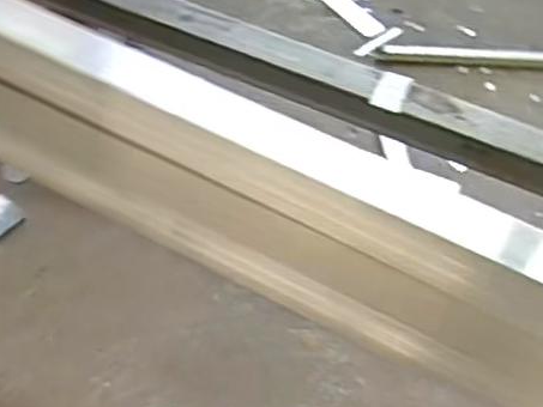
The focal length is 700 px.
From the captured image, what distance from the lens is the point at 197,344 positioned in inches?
55.20

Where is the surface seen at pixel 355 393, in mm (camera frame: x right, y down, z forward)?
(163, 377, 1376)

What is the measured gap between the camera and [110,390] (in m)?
1.318

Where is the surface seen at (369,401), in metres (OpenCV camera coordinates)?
(0.190, 0.390, 1.366)

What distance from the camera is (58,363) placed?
135.2cm

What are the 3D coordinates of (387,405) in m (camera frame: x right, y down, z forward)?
(0.223, 0.393, 1.356)

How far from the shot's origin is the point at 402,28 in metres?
2.033

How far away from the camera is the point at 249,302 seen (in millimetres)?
1448

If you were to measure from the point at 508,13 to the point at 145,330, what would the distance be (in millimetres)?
1401

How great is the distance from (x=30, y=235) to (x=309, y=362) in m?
0.678

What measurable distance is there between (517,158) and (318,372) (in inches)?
21.65

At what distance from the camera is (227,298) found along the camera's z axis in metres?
1.449

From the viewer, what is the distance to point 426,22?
2060 mm

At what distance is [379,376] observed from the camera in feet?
4.549

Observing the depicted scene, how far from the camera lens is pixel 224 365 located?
1391 mm
